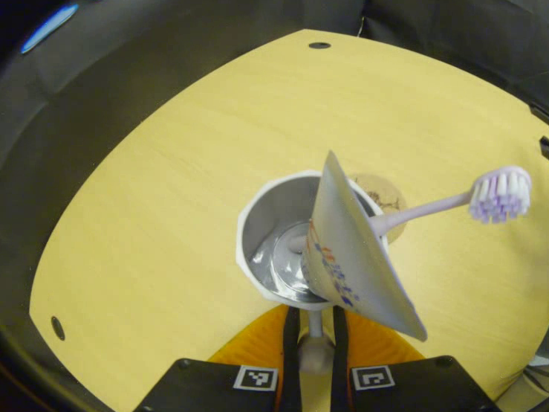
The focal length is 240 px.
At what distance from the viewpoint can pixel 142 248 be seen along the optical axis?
0.877 ft

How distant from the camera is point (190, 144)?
13.48 inches

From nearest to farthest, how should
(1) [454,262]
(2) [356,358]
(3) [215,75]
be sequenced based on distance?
(2) [356,358] → (1) [454,262] → (3) [215,75]

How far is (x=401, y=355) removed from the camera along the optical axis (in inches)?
2.83

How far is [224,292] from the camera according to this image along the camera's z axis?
0.717ft

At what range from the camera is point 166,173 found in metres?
0.32

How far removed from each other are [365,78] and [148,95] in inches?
18.15

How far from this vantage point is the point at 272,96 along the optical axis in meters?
0.37

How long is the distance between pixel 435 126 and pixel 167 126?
0.46 meters

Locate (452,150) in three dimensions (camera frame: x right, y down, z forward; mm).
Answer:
(241, -88, 249)

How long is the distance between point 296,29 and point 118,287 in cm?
89.2

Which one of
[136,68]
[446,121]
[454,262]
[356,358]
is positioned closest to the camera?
[356,358]

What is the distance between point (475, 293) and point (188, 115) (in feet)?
1.71

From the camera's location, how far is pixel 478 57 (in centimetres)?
38.2

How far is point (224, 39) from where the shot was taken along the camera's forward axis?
0.45 metres

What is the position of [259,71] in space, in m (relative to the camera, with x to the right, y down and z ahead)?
(-0.044, -0.332, 0.441)

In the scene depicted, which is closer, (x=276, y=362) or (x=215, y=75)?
(x=276, y=362)

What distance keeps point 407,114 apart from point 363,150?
127mm

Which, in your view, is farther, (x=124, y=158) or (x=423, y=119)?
(x=124, y=158)

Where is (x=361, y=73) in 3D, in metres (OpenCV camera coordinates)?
(0.164, -0.305, 0.381)

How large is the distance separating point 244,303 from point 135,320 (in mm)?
159

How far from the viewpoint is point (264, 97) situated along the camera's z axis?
37.2 cm

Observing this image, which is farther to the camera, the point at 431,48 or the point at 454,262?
the point at 431,48
